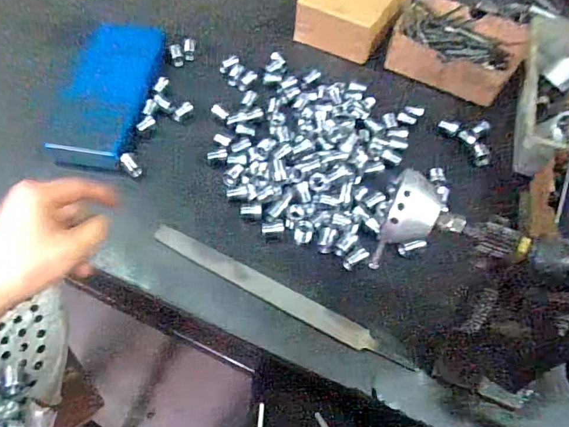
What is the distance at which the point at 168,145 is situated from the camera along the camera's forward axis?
553 millimetres

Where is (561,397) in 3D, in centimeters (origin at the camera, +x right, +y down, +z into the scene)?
(24.4, 16.4, 38.7)

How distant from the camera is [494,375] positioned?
0.411 metres

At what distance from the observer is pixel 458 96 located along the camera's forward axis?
648mm

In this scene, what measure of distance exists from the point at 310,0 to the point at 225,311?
1.567ft

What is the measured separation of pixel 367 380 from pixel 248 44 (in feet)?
1.669

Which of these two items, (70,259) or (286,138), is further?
(286,138)

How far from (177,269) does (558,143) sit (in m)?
0.459

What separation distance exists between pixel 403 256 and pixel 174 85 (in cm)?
37.9

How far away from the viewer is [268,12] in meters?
0.733

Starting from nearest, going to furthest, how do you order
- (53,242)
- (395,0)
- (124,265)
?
(53,242)
(124,265)
(395,0)

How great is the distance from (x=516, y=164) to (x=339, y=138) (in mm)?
230

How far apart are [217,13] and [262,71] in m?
0.145

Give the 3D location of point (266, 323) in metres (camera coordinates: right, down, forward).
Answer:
(-0.019, 0.115, 0.442)

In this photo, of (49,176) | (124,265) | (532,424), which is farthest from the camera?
(49,176)

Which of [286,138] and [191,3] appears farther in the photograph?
[191,3]

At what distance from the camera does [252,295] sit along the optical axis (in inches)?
17.70

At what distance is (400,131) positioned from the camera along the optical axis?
59.4 cm

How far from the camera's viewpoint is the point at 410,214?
306 mm

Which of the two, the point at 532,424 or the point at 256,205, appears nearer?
the point at 532,424

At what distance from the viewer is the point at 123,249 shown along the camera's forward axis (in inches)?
18.21

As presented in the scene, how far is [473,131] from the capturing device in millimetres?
616

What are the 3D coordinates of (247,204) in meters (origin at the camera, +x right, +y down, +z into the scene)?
(-0.044, -0.009, 0.502)
